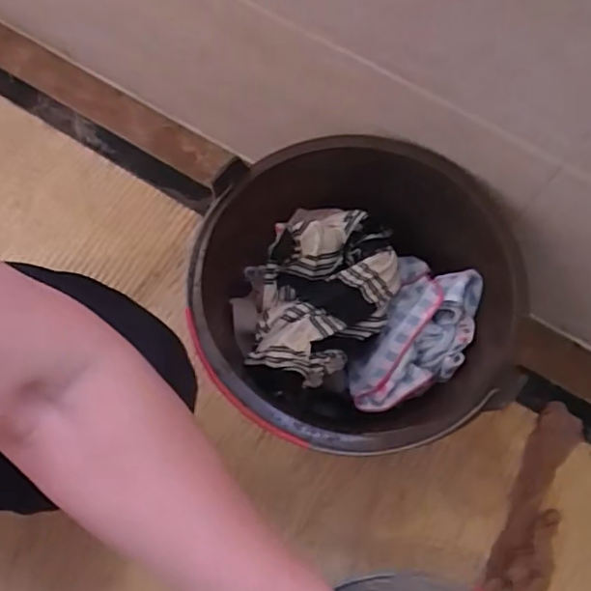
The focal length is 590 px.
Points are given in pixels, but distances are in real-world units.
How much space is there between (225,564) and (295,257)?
0.890 ft

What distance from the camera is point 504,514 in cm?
57.6

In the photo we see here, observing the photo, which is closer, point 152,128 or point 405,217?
point 405,217

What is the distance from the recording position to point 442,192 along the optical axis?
50.8cm

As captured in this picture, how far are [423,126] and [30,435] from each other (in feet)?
1.219

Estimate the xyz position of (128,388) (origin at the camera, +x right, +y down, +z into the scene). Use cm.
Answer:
(-8.2, 4.6, 29.1)

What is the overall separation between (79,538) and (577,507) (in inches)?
18.98

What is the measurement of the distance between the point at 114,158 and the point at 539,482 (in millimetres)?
584

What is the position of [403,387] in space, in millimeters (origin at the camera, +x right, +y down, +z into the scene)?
(91, 78, 501)

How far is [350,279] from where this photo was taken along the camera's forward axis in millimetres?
491

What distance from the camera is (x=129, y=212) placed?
2.175 feet

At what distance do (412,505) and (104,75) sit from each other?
616 mm

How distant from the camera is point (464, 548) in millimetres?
568

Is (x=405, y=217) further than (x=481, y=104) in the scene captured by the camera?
Yes

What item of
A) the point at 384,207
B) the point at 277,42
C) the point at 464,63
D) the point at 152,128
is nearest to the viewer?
the point at 464,63

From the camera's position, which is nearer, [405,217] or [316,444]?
[316,444]

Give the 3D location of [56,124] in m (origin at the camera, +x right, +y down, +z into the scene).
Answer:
(-0.287, -0.206, 0.711)

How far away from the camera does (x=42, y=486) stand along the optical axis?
0.297 metres

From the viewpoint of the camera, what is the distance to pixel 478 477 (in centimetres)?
58.4

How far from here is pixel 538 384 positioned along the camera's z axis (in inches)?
24.13

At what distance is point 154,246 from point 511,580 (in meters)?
0.488

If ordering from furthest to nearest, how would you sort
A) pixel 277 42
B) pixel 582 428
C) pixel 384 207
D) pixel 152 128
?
pixel 152 128 > pixel 582 428 > pixel 384 207 > pixel 277 42

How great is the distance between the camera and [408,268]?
0.566 metres
